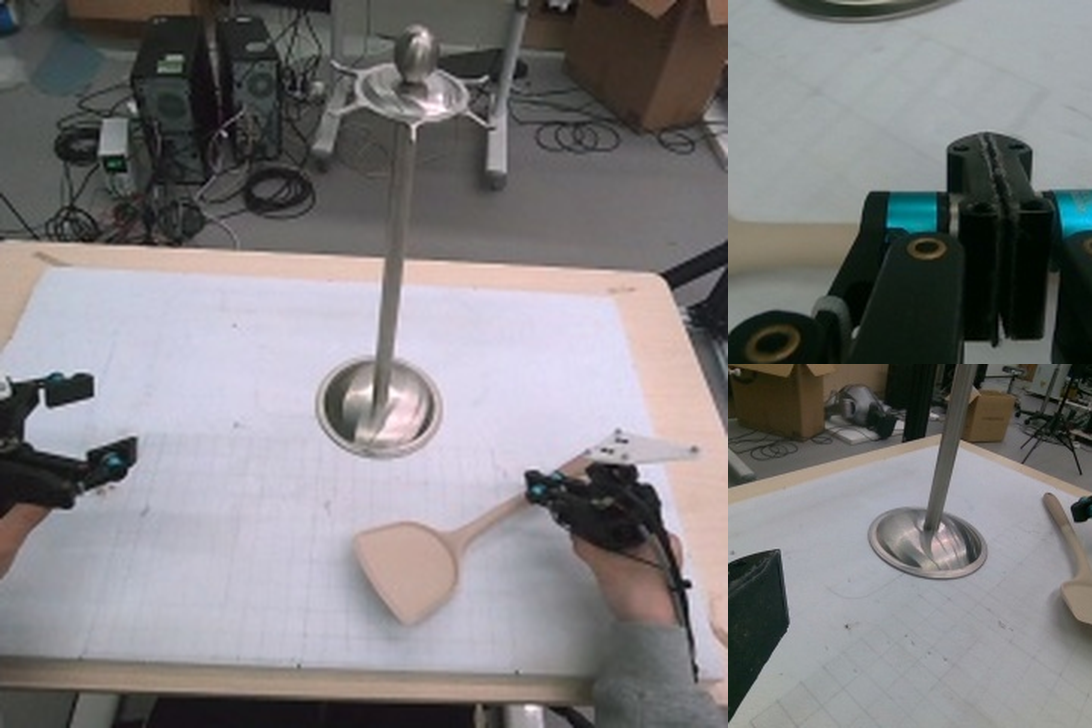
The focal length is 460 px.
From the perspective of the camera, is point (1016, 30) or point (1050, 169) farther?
point (1016, 30)

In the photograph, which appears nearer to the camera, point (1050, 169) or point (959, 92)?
point (1050, 169)

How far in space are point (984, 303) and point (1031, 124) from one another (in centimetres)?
10.0

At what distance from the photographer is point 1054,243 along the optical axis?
0.075 meters

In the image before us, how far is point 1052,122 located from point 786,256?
3.91 inches

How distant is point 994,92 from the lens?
0.170 m

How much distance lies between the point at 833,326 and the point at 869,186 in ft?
0.317

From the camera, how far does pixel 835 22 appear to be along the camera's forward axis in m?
0.211

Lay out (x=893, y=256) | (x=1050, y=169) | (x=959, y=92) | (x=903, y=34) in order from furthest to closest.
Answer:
1. (x=903, y=34)
2. (x=959, y=92)
3. (x=1050, y=169)
4. (x=893, y=256)

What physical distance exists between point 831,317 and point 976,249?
2.4 centimetres

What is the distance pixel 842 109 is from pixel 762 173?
38 mm

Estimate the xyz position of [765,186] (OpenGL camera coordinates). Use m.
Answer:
(-0.051, -0.001, -0.168)

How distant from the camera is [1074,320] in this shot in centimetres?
6.6

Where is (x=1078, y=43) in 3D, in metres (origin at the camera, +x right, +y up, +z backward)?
(0.066, 0.054, -0.175)

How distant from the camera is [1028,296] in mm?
72

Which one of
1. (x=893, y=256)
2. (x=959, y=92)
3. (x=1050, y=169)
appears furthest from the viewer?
(x=959, y=92)

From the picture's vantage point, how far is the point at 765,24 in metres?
0.219

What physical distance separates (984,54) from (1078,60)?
0.036 m

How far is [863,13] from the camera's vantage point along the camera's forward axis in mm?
207

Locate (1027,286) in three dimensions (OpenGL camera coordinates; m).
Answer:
(0.018, -0.016, -0.072)

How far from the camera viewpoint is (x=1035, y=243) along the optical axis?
0.071 metres

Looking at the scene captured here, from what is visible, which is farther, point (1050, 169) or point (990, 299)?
point (1050, 169)

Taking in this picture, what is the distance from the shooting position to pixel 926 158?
16.0 centimetres
